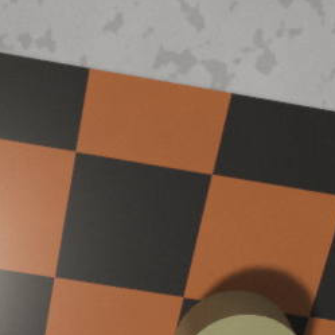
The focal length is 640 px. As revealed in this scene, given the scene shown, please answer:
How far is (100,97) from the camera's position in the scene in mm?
197

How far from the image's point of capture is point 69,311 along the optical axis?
216 mm

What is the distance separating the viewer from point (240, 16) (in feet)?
0.641

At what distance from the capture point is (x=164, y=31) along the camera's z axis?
0.637ft

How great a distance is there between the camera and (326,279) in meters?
0.222

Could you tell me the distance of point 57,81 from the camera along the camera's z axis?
0.638ft

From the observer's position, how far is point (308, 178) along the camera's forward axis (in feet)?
0.694

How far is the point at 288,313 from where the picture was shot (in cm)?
22.5
